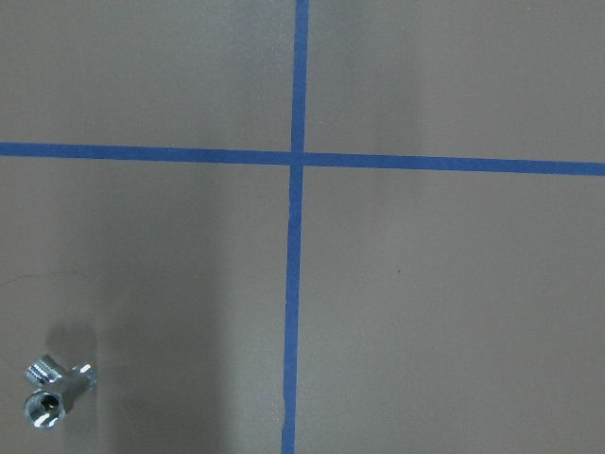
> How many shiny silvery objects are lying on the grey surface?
There is one shiny silvery object on the surface.
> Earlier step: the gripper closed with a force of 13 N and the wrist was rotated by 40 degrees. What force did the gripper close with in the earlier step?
The gripper closed with a force of 13 N.
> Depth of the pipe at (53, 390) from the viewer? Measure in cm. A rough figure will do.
28 centimeters.
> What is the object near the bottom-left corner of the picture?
It looks like a metal pipe fitting with branching ends.
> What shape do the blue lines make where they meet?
A cross
